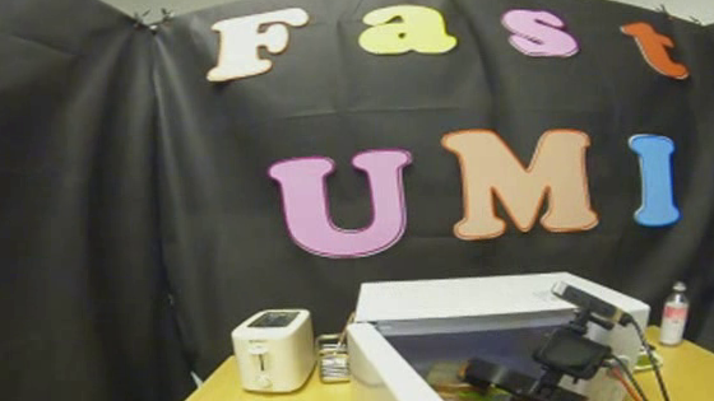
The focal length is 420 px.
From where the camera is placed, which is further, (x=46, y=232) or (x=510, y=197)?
(x=510, y=197)

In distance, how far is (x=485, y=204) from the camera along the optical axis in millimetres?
872

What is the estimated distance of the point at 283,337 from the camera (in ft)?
2.160

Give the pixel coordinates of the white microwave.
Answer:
(482,301)

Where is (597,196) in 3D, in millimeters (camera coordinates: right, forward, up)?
(577, 862, 39)

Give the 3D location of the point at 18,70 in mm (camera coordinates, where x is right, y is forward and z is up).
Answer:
(-652, 572, 351)

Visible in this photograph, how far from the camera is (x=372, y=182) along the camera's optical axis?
883 mm

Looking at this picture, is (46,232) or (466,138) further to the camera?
(466,138)

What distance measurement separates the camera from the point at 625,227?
0.855 meters

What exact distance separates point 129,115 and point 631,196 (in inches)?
48.99

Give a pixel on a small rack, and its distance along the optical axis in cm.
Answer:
[333,358], 78.1 cm

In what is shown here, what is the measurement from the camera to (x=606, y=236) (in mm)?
857

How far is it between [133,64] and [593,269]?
50.43 inches

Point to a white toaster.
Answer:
(273, 349)

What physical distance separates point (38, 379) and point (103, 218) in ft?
1.362

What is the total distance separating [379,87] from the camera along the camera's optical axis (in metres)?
0.883

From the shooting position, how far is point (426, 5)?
0.889 m

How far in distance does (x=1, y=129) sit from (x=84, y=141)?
211 mm

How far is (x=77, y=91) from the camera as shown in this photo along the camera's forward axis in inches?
28.53

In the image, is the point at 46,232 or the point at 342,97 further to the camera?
the point at 342,97

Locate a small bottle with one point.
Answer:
[673,313]
